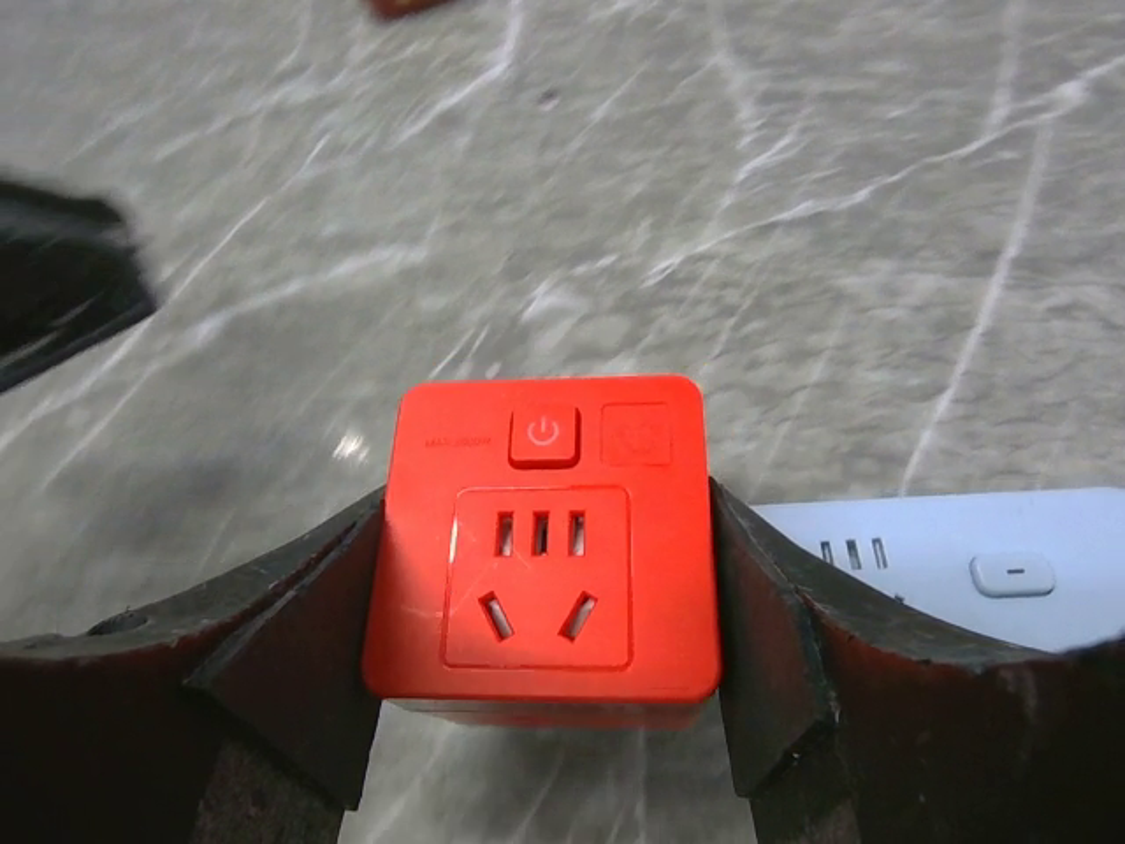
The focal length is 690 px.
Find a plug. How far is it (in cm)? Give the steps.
Location: (545, 588)
Opposite edges: (380, 551), (711, 551)
Size in the image = 711 - 380 = 331 px
Actual size ≈ 5.8 cm
Depth = focal length × actual size / size in the image = 690 × 5.8 / 331 = 12.1 cm
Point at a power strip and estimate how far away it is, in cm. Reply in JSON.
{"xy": [1013, 567], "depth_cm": 16.4}
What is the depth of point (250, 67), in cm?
37.5
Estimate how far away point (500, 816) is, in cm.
17.5
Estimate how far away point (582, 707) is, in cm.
11.5
